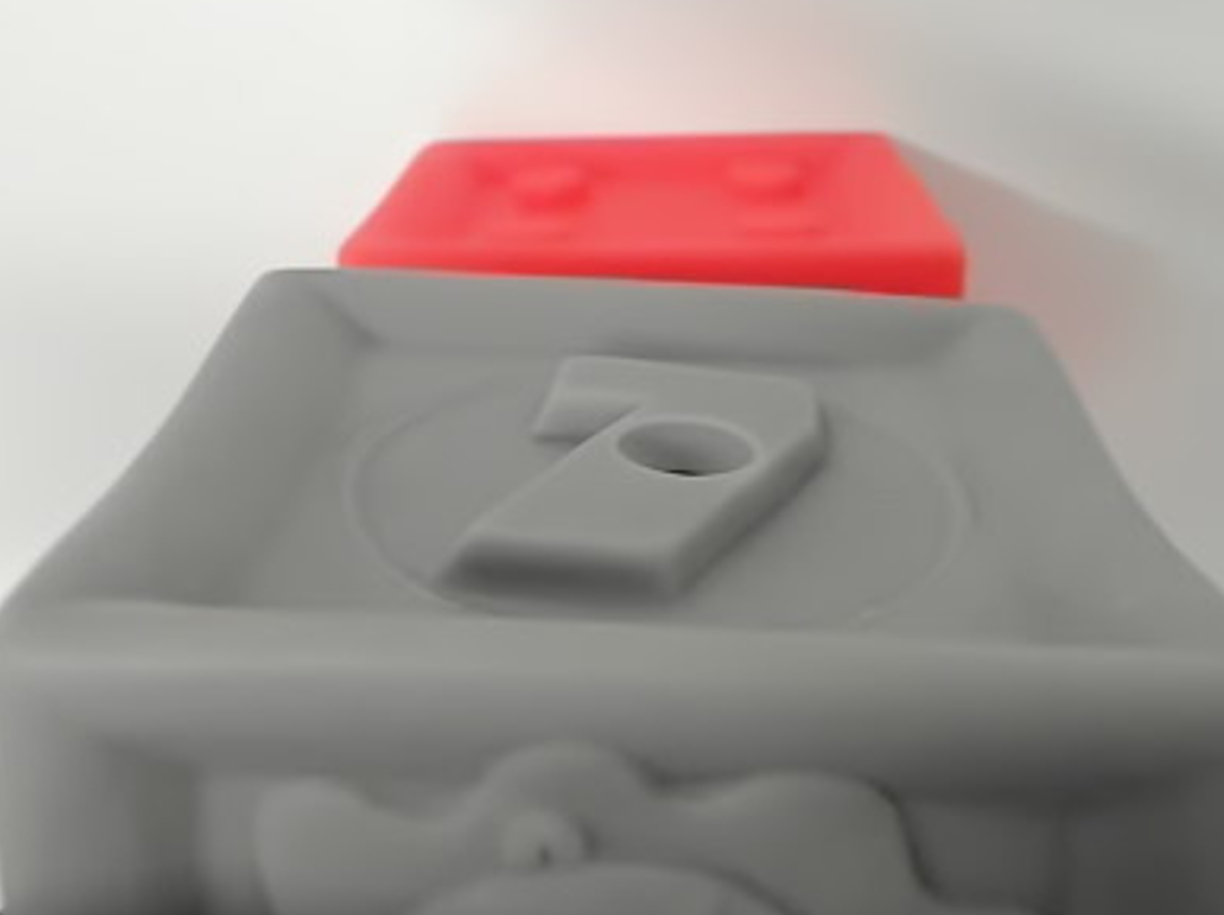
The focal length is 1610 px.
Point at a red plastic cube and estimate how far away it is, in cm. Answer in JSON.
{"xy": [755, 211], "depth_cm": 15.2}
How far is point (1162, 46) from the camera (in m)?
0.180
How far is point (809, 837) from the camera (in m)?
0.074
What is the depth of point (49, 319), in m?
0.190
